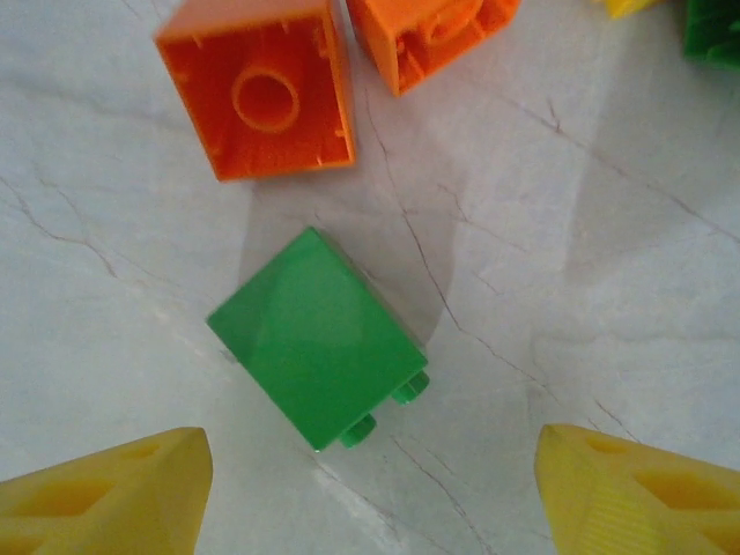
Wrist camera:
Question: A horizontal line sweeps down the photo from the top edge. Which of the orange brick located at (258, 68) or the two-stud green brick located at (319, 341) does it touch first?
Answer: the orange brick

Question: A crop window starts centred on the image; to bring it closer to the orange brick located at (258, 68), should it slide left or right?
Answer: left

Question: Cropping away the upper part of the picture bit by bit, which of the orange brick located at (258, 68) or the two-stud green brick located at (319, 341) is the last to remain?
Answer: the two-stud green brick

